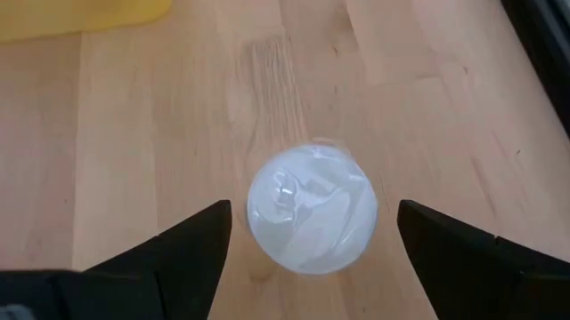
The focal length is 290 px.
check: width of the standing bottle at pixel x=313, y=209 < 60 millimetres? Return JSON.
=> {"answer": true}
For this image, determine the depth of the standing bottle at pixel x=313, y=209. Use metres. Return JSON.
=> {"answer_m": 0.099}
